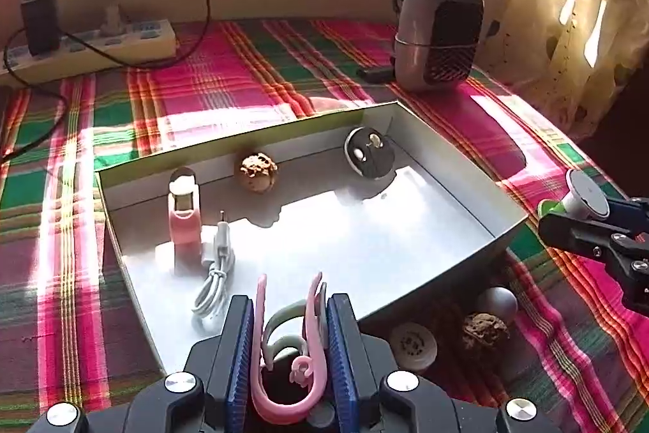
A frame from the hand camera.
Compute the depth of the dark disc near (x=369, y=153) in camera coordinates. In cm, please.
28.7 centimetres
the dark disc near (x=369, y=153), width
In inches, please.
1.7 inches
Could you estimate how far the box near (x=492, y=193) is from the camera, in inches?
10.1 inches
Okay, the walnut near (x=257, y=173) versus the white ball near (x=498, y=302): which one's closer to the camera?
The white ball
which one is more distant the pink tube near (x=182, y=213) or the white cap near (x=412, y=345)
The pink tube
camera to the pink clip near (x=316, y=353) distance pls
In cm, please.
10.9 centimetres
